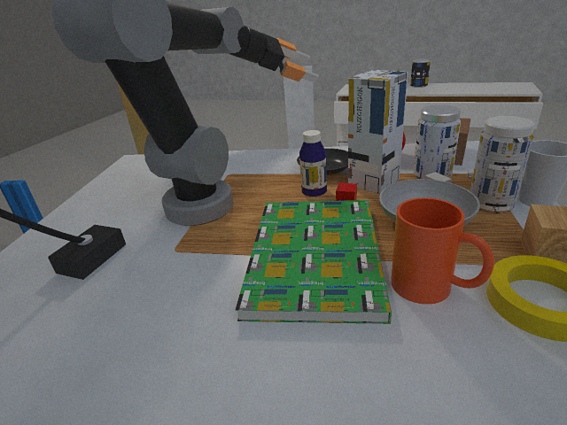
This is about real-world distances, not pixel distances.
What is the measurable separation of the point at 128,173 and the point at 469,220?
707 millimetres

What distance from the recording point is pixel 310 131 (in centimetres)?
64.3

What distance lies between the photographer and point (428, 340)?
38.0cm

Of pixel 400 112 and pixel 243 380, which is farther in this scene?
pixel 400 112

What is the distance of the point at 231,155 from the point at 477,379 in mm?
693

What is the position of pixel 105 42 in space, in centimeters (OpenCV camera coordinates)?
(-20.3, -19.5, 42.3)

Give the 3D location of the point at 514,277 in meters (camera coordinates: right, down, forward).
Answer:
(0.275, 0.078, 0.440)

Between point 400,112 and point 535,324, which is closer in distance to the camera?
point 535,324

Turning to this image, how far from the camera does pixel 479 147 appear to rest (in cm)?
55.4

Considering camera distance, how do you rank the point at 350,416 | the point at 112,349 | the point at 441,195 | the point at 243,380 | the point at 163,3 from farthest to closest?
the point at 441,195
the point at 163,3
the point at 112,349
the point at 243,380
the point at 350,416

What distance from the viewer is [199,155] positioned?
1.850 ft

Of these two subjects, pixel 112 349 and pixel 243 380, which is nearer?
pixel 243 380

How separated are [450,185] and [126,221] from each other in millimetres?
550

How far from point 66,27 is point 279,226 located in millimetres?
367

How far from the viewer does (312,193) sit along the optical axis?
66.9cm

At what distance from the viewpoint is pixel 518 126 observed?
51.0 cm

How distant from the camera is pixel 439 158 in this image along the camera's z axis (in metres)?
0.652

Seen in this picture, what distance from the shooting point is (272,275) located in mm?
461

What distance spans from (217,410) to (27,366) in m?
0.223

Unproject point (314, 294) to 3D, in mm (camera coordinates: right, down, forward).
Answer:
(36, 94, 426)

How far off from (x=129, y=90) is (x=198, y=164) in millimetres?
136

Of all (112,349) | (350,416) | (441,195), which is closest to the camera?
(350,416)

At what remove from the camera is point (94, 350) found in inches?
15.95
